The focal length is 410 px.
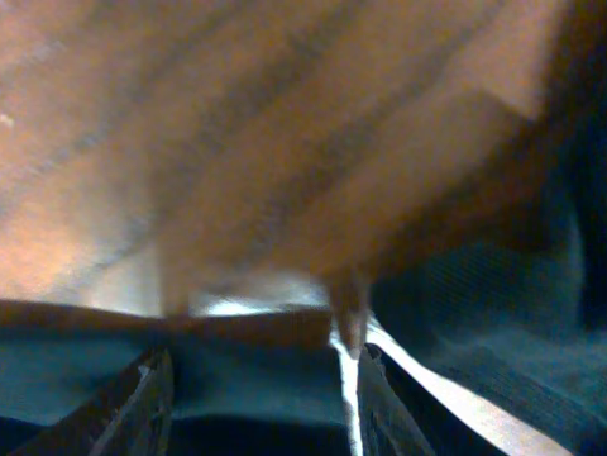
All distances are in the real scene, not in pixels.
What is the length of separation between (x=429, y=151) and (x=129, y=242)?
0.069m

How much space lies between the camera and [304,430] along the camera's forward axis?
108mm

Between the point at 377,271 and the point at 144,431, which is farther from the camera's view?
the point at 377,271

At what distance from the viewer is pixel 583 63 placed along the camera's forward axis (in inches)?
3.29

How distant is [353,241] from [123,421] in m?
0.058

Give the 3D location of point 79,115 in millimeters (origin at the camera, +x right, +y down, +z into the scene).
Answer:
(-48, -24, 83)

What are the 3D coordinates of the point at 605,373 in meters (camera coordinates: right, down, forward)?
(0.062, 0.030, 0.090)

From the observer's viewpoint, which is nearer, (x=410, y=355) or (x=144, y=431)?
(x=144, y=431)

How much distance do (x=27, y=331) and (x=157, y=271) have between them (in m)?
0.039

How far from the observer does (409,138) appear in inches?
3.42

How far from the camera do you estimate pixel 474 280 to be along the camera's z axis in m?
0.080

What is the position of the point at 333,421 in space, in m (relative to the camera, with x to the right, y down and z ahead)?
(0.007, 0.050, 0.107)

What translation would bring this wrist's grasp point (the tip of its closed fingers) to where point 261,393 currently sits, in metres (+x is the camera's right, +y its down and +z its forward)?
(-0.002, 0.007, 0.008)

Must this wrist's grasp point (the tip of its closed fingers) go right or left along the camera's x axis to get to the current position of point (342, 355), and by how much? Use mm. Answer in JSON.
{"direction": "right", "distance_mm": 18}

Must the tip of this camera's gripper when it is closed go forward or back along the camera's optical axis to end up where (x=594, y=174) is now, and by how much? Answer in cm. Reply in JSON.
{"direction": "back", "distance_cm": 1.7}

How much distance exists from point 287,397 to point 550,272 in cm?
6.4

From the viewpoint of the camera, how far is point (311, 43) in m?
0.080

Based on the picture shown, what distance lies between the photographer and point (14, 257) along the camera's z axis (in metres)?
0.092

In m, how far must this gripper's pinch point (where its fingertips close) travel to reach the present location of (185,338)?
0.022

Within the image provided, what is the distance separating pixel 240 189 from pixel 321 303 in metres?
0.033

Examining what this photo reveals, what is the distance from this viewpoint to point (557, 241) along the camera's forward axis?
0.270 feet

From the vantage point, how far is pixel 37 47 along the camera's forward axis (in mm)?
78

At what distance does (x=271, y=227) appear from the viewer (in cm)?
9.2

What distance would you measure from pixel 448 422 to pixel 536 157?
5.7 centimetres
